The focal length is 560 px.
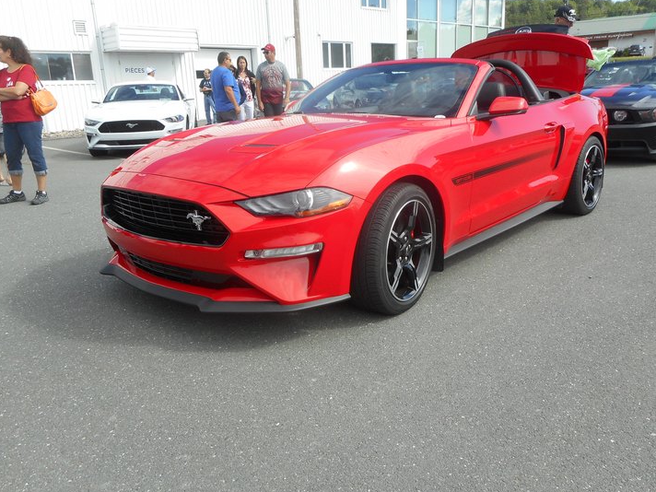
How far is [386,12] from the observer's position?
24.4m

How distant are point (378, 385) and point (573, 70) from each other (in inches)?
157

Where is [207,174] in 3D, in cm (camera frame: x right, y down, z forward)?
(-58, -35, 269)

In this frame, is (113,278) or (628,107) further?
(628,107)

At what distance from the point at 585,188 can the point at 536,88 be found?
1124 mm

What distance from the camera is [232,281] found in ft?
8.69

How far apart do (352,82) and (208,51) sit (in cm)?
1635

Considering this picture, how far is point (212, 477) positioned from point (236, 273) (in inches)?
37.3

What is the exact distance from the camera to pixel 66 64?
16.1 meters

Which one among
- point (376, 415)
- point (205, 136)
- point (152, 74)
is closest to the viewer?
point (376, 415)

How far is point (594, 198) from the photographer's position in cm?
516

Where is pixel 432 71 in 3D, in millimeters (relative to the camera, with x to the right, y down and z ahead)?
(728, -1216, 3842)

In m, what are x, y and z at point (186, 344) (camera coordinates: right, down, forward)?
(-0.69, 0.48, 2.73)

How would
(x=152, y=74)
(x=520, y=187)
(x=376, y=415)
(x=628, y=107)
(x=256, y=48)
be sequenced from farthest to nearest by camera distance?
(x=256, y=48) → (x=152, y=74) → (x=628, y=107) → (x=520, y=187) → (x=376, y=415)

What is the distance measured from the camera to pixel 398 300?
298 cm

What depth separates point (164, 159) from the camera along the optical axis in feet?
9.81

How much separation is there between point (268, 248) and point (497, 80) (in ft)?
8.38

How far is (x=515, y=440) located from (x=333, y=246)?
3.72 feet

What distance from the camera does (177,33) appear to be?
55.9ft

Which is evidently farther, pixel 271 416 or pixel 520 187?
pixel 520 187

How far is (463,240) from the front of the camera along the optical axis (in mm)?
3521

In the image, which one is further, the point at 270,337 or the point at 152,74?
the point at 152,74

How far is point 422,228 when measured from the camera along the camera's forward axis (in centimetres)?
317
